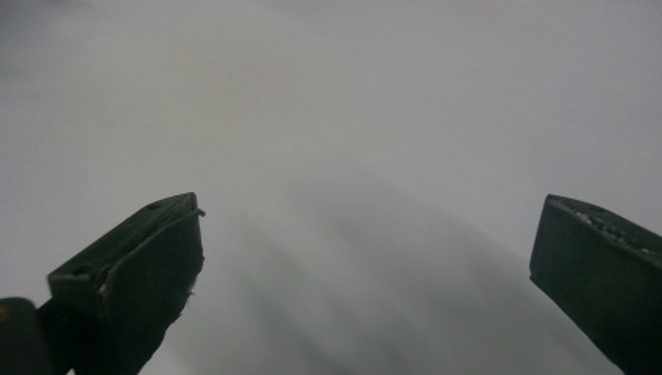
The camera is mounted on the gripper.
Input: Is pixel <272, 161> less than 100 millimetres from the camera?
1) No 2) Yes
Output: 1
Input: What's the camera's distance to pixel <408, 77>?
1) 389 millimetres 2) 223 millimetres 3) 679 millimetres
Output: 2
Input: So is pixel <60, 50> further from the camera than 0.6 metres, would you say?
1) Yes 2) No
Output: 2
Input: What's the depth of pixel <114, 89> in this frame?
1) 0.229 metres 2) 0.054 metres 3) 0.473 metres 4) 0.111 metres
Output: 1
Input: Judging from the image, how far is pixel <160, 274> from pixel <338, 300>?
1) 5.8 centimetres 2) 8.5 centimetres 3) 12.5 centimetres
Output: 2
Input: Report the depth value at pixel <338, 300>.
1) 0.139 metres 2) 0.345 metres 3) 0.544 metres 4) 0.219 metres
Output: 1
